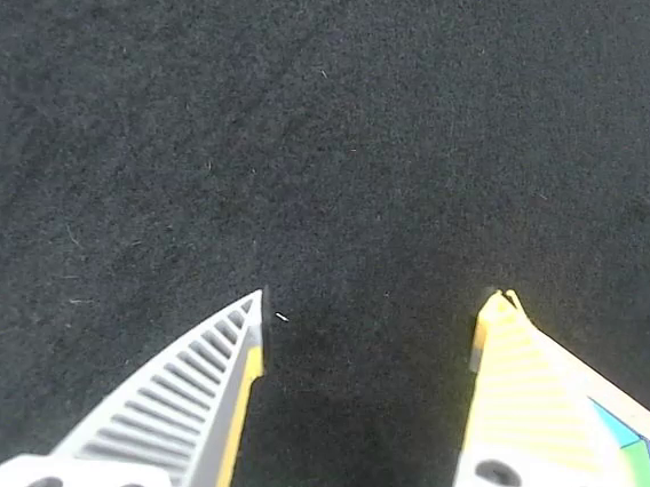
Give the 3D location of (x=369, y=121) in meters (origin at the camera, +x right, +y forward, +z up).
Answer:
(0.017, 0.198, 0.046)

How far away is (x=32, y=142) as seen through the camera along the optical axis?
154 millimetres

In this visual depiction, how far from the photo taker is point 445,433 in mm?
190

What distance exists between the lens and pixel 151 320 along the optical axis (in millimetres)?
159

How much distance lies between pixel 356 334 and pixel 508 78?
5.13 inches

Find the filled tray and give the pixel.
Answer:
(631, 441)

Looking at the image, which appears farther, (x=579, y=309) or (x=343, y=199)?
(x=579, y=309)

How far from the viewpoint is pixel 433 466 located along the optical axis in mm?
186

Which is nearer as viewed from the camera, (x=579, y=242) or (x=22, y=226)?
(x=22, y=226)

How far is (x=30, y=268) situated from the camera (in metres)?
0.149

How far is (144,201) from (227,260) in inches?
1.27

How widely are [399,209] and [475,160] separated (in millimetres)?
42

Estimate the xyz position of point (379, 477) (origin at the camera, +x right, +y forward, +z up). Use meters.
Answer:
(0.018, 0.178, -0.078)

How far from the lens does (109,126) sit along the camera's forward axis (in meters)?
0.163

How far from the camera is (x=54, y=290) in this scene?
0.151m

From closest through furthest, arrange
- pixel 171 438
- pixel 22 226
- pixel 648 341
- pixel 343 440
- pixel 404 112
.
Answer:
pixel 171 438, pixel 22 226, pixel 343 440, pixel 404 112, pixel 648 341

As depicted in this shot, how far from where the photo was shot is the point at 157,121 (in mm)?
169

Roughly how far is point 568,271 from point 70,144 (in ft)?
0.638
